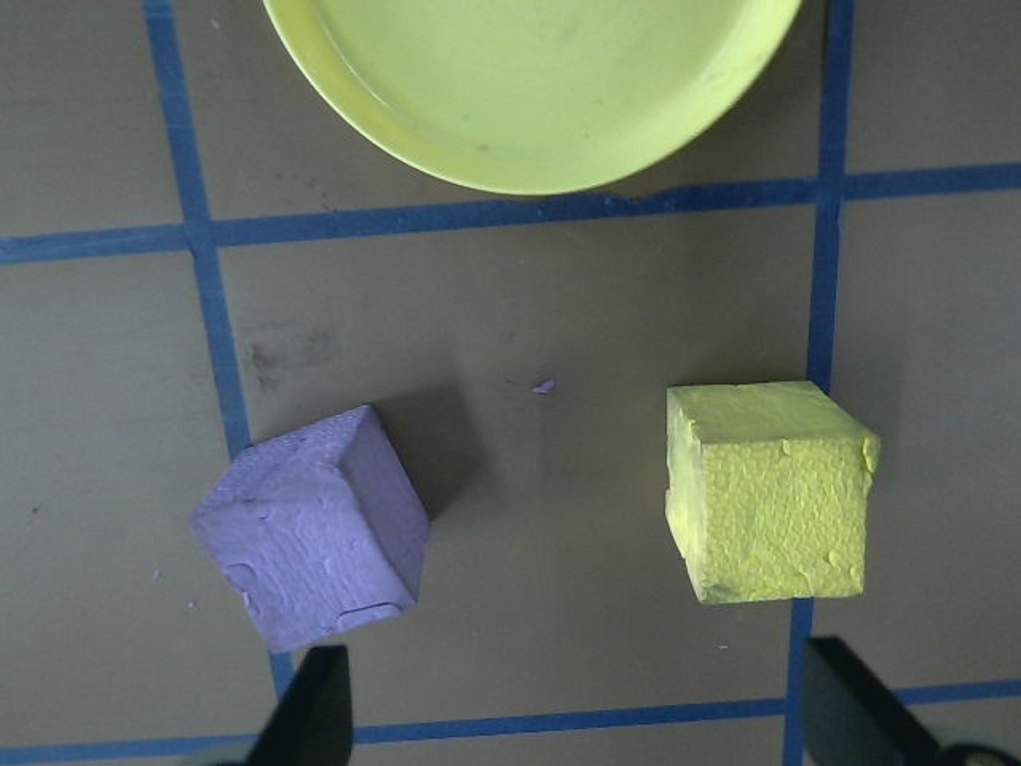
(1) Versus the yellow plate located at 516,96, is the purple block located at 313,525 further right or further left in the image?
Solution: left
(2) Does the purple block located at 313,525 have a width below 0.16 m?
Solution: yes
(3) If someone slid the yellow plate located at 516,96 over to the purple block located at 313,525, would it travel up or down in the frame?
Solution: down
